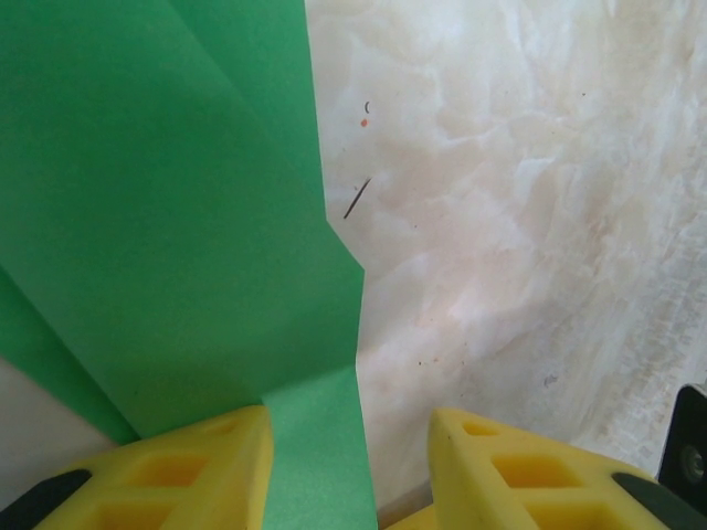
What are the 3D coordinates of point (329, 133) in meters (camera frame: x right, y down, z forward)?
(-0.003, -0.026, 0.084)

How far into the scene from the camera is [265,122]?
0.07m

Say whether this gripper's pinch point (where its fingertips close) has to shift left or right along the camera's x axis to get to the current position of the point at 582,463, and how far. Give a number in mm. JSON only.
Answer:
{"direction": "right", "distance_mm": 36}

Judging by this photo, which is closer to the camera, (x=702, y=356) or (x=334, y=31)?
(x=334, y=31)

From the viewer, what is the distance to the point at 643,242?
0.22 metres

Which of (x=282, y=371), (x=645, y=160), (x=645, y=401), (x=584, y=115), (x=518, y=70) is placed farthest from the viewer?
(x=645, y=401)

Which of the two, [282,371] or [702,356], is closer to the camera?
[282,371]

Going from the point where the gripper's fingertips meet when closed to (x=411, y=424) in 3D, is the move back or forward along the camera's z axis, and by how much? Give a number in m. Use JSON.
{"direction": "forward", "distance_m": 0.038}

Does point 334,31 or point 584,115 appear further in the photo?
point 584,115

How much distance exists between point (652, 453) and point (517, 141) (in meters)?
0.44

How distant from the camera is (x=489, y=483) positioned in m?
0.06

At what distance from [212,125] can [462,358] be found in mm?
106

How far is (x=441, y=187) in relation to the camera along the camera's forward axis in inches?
4.28

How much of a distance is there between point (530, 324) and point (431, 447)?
0.300 ft

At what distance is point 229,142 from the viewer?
69mm

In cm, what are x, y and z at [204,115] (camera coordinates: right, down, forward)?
(-2.1, -2.3, 6.5)

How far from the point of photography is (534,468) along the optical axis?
7.1cm

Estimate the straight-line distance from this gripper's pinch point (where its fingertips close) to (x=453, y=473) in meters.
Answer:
0.03

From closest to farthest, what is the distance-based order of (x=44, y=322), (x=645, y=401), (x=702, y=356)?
(x=44, y=322), (x=645, y=401), (x=702, y=356)

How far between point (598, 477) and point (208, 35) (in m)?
0.09

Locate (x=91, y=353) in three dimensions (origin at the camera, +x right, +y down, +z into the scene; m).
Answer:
(-0.038, 0.013, 0.065)

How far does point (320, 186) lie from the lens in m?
0.09

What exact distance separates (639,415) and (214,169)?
382mm

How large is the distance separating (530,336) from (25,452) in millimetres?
157

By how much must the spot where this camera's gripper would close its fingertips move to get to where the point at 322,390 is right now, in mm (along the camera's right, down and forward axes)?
(-6, -7, 5)

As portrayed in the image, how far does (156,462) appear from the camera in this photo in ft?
0.23

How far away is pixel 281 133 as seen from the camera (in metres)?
0.07
